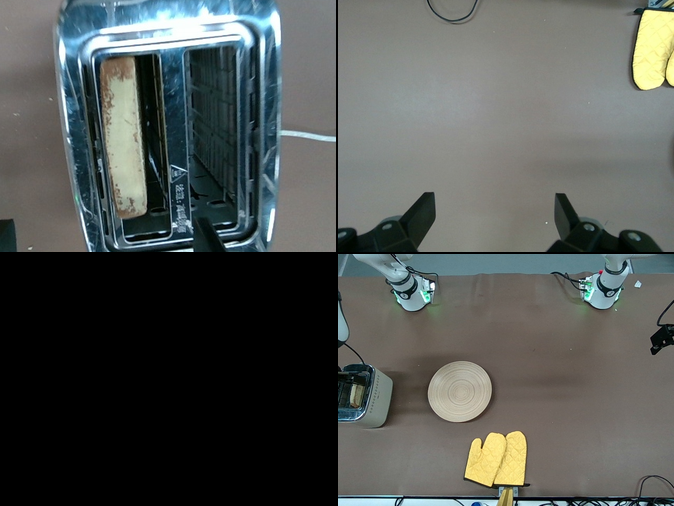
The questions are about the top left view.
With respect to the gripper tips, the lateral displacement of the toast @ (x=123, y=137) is 1.0 cm to the right.
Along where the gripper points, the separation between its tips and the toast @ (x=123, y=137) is 4.7 cm.
